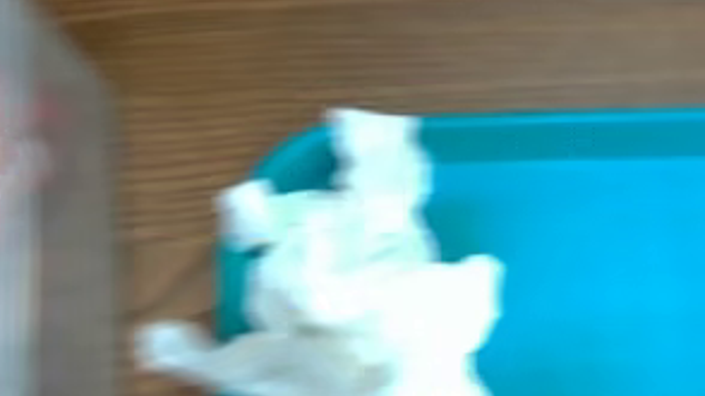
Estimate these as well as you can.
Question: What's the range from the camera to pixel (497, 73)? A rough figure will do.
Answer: about 291 mm

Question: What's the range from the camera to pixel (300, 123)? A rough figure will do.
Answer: about 297 mm

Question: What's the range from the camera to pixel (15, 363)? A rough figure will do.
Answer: about 190 mm

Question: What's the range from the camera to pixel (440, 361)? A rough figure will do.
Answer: about 227 mm

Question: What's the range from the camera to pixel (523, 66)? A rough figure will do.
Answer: about 290 mm

